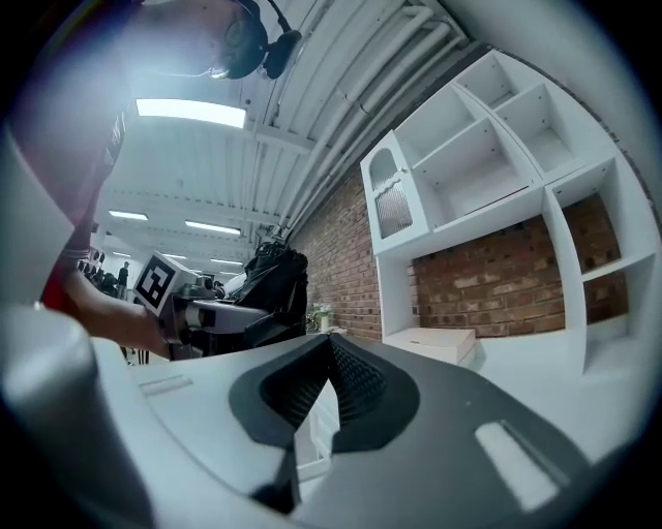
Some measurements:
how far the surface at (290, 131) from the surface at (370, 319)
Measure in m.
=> 2.211
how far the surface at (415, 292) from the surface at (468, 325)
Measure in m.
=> 0.353
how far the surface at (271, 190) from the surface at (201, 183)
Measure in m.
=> 1.309
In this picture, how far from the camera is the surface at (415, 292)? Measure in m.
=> 0.883
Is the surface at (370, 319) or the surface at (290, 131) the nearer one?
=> surface at (370, 319)
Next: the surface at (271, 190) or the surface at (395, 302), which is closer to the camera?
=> surface at (395, 302)
